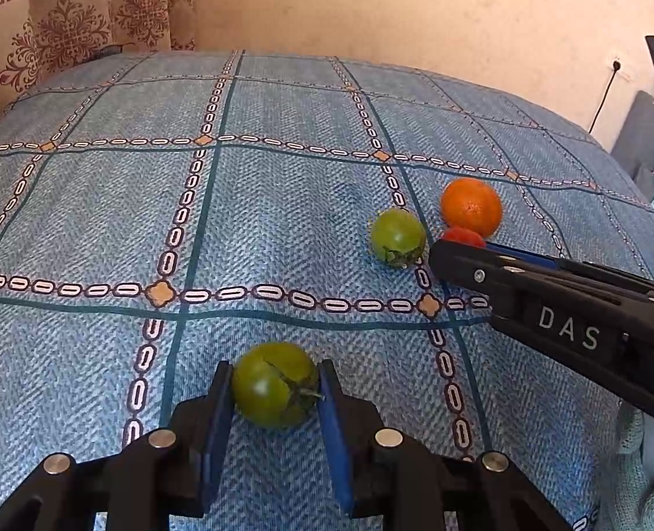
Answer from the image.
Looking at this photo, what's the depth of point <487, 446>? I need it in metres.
0.125
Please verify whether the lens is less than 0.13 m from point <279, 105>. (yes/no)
no
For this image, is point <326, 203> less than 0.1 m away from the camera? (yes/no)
no
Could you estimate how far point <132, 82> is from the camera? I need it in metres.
0.285
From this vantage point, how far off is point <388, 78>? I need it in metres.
0.393
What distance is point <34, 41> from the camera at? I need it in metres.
0.258
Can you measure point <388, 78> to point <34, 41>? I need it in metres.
0.450
